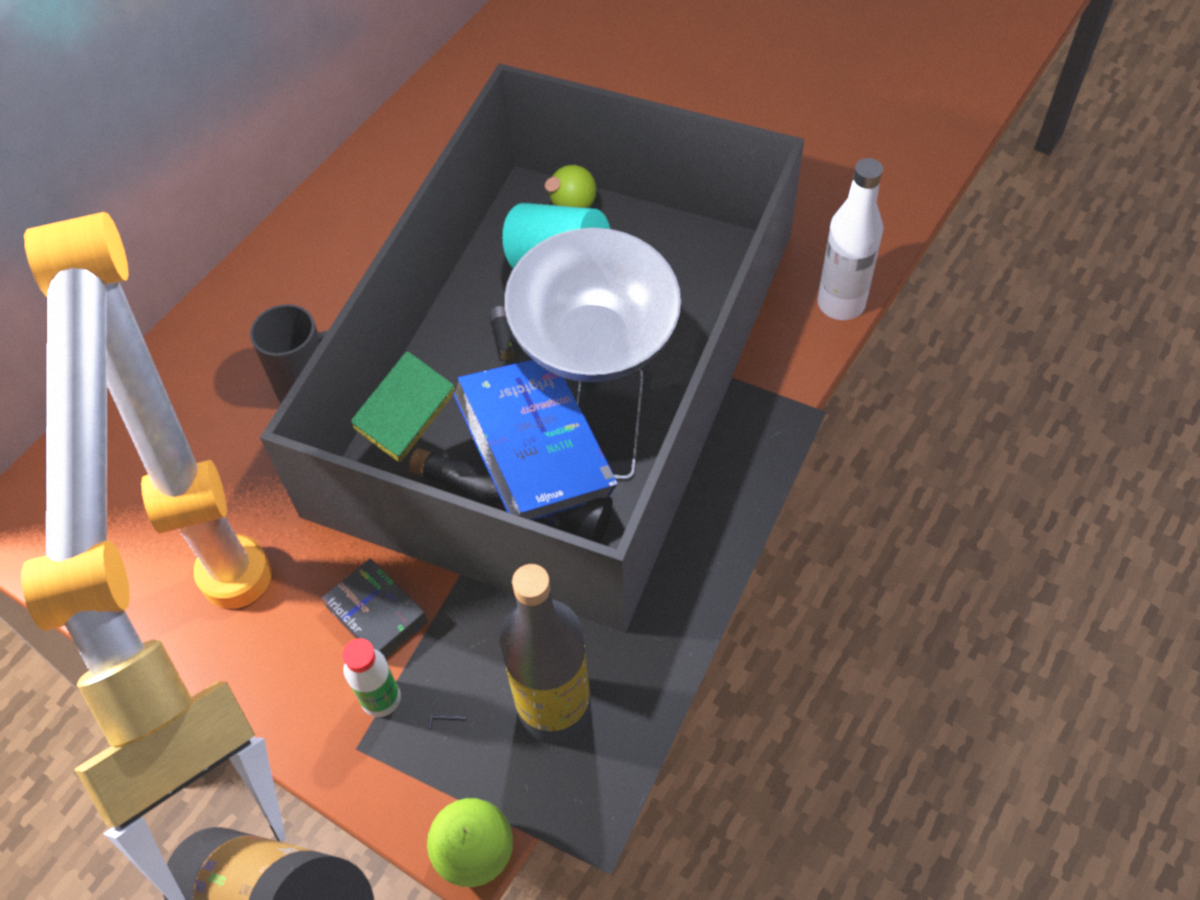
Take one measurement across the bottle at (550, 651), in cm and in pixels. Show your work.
Real size ≈ 7.2 cm
Opposite edges: (505, 663), (583, 644)
Size in pixels = √((583 − 505)² + (663 − 644)²) = 80 px
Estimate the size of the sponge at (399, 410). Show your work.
Real size ≈ 10.1 cm
Opposite edges: (374, 443), (432, 369)
Size in pixels = √((432 − 374)² + (443 − 369)²) = 94 px
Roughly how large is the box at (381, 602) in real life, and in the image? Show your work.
Real size ≈ 7.0 cm
Opposite edges: (351, 633), (398, 586)
Size in pixels = √((398 − 351)² + (633 − 586)²) = 66 px
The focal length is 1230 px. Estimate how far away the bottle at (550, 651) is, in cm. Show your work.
Depth = focal length × real size ÷ size in pixels = 1230 × 7.2 ÷ 80 = 110.7 cm
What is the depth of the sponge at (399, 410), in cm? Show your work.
Depth = focal length × real size ÷ size in pixels = 1230 × 10.1 ÷ 94 = 132.2 cm
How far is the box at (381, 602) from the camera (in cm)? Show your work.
Depth = focal length × real size ÷ size in pixels = 1230 × 7.0 ÷ 66 = 130.5 cm
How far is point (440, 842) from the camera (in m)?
1.142
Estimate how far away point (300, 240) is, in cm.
163.6
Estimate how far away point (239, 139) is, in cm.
154.6
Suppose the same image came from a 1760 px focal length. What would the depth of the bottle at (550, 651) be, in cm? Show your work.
Depth = focal length × real size ÷ size in pixels = 1760 × 7.2 ÷ 80 = 158.4 cm
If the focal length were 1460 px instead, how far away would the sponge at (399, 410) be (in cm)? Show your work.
Depth = focal length × real size ÷ size in pixels = 1460 × 10.1 ÷ 94 = 156.9 cm
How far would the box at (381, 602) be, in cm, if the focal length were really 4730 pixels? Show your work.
Depth = focal length × real size ÷ size in pixels = 4730 × 7.0 ÷ 66 = 501.7 cm
